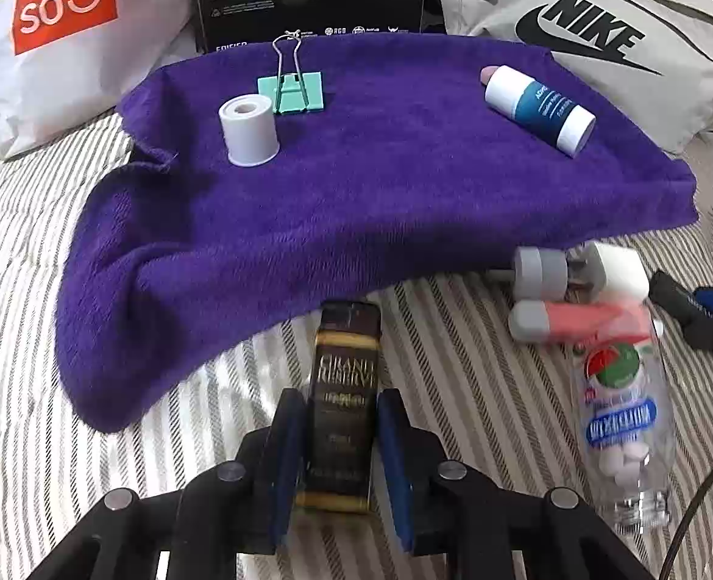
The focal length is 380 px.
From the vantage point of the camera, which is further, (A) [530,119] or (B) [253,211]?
(A) [530,119]

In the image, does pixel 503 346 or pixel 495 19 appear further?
pixel 495 19

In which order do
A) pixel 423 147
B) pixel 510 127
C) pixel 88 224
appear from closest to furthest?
pixel 88 224
pixel 423 147
pixel 510 127

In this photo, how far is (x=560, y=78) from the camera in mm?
252

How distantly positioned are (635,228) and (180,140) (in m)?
0.274

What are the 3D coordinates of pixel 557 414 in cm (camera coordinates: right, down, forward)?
(7.9, 4.7, 12.5)

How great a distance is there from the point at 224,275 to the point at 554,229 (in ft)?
0.445

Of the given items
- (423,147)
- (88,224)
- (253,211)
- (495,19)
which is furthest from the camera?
(495,19)

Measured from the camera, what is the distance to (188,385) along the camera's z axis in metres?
0.127

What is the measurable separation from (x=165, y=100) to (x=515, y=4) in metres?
0.316

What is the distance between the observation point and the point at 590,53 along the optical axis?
24.2 cm

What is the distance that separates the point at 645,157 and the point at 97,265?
12.67 inches

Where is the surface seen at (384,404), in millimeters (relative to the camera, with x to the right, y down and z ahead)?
(9, 35, 110)

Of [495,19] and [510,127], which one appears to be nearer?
[510,127]

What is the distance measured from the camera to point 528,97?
20.8cm

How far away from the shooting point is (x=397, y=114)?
0.742ft

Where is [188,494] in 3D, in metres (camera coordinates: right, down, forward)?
(-0.035, 0.043, 0.064)

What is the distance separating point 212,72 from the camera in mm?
222

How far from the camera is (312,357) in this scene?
0.446ft

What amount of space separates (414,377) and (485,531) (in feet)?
0.253

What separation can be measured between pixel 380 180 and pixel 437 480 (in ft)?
0.485

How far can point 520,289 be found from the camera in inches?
5.61

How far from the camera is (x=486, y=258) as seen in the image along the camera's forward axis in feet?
0.492
